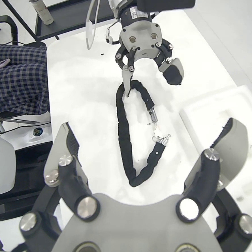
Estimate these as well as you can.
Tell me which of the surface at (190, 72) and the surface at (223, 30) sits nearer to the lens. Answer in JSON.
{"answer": "surface at (190, 72)"}

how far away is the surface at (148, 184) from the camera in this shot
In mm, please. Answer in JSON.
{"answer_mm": 358}

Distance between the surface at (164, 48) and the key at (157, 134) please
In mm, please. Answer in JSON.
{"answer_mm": 231}

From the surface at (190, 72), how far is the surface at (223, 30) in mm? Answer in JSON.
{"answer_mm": 1372}

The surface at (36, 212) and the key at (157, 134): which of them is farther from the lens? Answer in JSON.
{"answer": "key at (157, 134)"}

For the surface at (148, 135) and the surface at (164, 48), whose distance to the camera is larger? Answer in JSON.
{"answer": "surface at (148, 135)"}

